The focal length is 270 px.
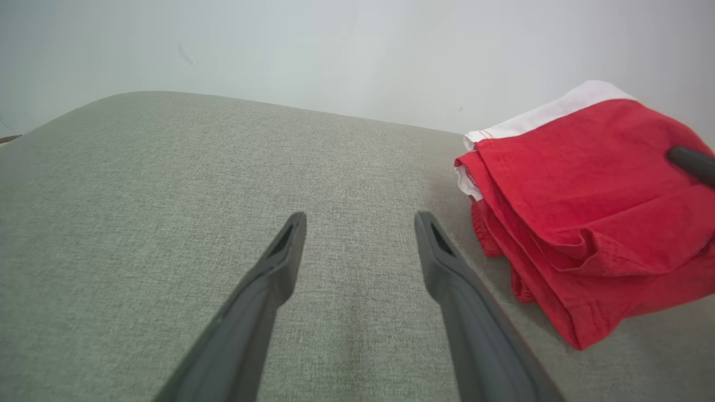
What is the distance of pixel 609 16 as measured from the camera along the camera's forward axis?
495mm

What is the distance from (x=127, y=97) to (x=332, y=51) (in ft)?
1.102

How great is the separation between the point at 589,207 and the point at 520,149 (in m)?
0.061

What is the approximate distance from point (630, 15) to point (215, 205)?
0.793 meters

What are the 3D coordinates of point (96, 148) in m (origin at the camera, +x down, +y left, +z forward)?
(-0.042, 0.233, 0.238)

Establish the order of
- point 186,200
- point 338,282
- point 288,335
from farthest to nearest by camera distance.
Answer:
point 186,200 > point 338,282 > point 288,335

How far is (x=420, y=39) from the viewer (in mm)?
509

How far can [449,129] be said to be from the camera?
0.615 metres

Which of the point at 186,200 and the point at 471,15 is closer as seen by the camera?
the point at 186,200

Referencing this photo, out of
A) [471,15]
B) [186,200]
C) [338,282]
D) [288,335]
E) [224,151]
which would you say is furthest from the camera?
[471,15]

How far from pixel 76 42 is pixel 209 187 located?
0.544m

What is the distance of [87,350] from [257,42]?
0.516 meters

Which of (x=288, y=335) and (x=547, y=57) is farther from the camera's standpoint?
(x=547, y=57)

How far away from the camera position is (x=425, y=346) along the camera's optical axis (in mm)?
151

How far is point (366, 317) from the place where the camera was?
6.21 inches

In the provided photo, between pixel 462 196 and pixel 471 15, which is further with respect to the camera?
pixel 471 15

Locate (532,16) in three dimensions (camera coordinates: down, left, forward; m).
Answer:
(-0.335, -0.332, 0.493)

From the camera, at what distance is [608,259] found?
143mm

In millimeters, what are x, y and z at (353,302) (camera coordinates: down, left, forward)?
(64, 1, 163)

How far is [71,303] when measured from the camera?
0.136 meters

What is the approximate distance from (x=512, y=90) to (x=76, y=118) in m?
0.716

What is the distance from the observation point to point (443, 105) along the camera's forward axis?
0.583 metres

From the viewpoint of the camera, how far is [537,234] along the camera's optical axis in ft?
0.541
